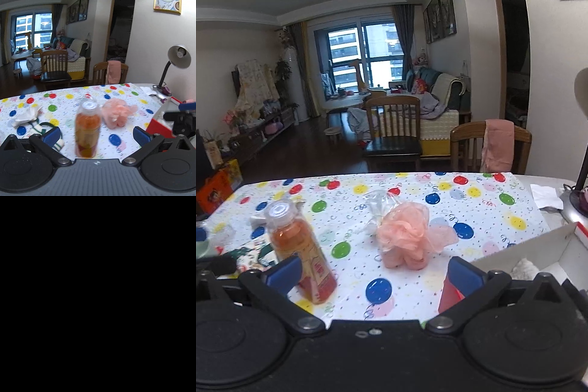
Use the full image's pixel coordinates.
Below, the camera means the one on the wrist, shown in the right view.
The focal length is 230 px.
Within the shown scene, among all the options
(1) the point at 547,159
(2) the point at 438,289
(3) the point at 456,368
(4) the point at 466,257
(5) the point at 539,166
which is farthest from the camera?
(5) the point at 539,166

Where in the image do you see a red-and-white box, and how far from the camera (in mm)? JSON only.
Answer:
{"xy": [532, 250], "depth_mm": 293}

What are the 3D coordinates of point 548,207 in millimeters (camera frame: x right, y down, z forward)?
(406, 24, 479)

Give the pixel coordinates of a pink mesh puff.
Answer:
(404, 241)

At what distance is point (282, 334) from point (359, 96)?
3912mm

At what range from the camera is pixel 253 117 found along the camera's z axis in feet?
9.696

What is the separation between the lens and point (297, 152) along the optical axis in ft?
9.582

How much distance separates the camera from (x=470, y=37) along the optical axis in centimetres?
148.1

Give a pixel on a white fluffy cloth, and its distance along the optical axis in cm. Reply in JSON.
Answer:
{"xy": [524, 267], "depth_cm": 28.7}

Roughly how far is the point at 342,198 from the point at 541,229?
505 mm

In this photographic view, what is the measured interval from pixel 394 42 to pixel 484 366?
5.031m

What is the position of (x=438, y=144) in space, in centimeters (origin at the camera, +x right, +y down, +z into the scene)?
(40.6, -44.9, 190.6)

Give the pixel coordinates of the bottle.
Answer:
[302,253]

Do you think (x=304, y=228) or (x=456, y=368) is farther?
(x=304, y=228)

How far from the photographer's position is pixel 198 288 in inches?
2.43

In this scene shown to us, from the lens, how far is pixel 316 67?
13.333ft

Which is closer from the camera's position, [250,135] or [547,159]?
[547,159]

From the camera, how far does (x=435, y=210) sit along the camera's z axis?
51.5 centimetres

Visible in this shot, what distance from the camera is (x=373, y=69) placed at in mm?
4226

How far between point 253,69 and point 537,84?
3949mm

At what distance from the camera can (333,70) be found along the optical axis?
4256 mm
